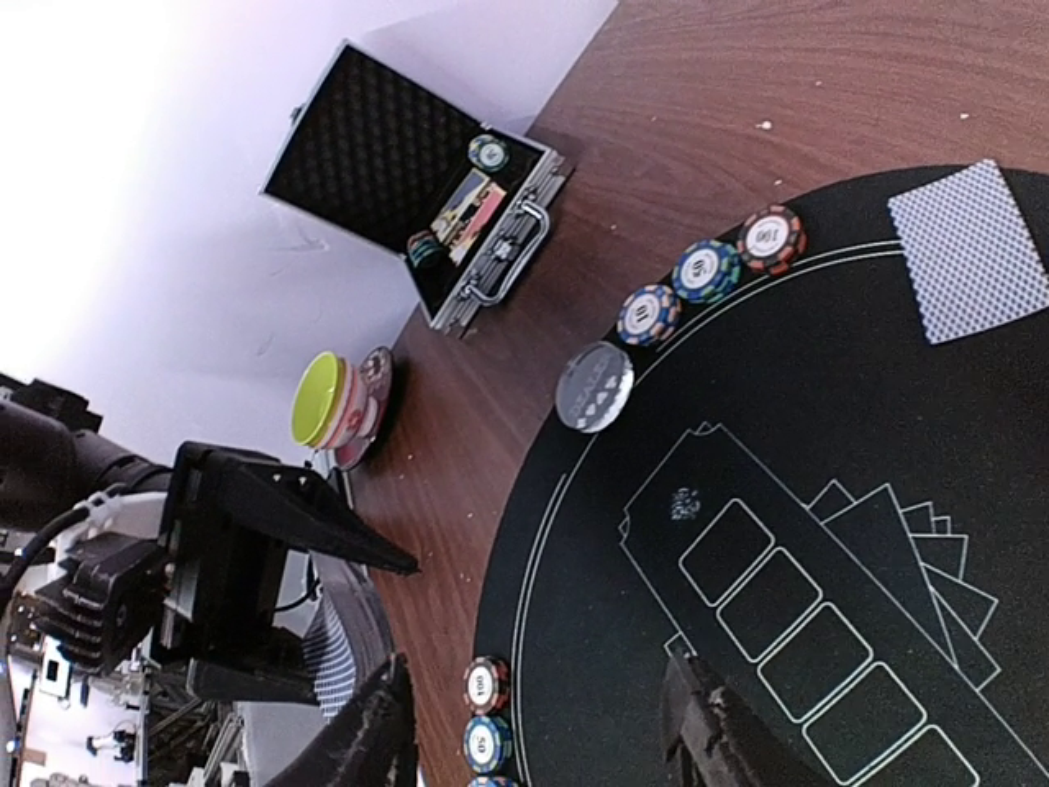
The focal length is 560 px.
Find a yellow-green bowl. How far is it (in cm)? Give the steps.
Location: (315, 409)
Edges: (304, 445), (329, 353)
Size in the image = √((329 − 304)² + (445 − 353)²) = 95 px
Real size ≈ 11.0 cm
Distance = focal length × real size ÷ size in the image = 560 × 11.0 ÷ 95 = 64.8 cm
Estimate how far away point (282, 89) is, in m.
0.544
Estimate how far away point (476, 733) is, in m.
0.315
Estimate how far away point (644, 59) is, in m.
0.471
